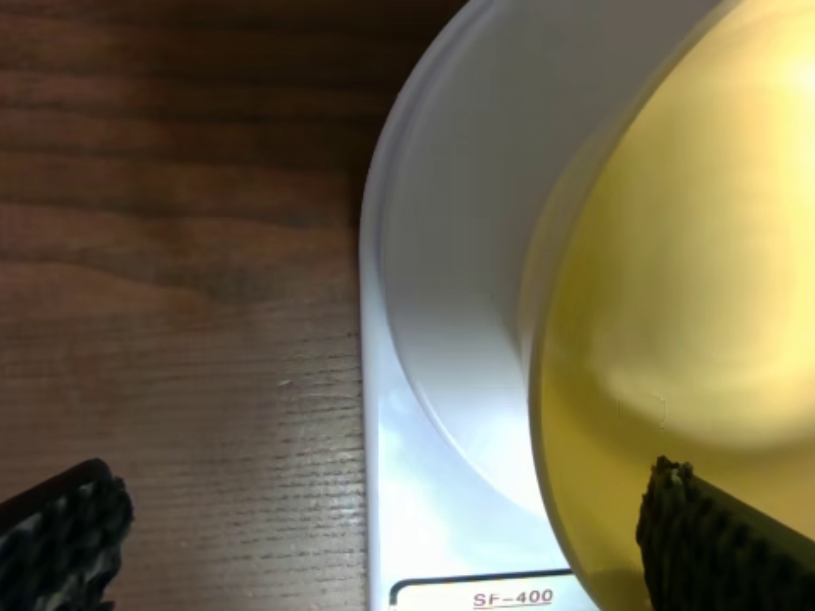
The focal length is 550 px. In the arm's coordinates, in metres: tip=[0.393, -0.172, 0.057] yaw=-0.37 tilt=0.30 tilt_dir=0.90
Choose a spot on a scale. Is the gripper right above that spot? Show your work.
Scale: at (438, 374)
Spot straight below the gripper: (370, 415)
Offset right in the picture ~ 0.015 m
Offset up in the picture ~ 0.014 m
Picture right, in the arm's axes = (cos(yaw), sin(yaw)) = (cos(-0.37), sin(-0.37)) = (0.932, -0.362)
Picture up, in the arm's axes = (-sin(yaw), cos(yaw)) = (0.362, 0.932)
Move = offset right * picture right + offset up * picture up = 0.015 * (0.932, -0.362) + 0.014 * (0.362, 0.932) = (0.019, 0.008) m
Target = tip + move = (0.393, -0.172) + (0.019, 0.008) = (0.412, -0.164) m
Length of the move = sqrt(0.019**2 + 0.008**2) = 0.021 m
Lined up (within 0.02 m)? 0.021 >= 0.02, so no
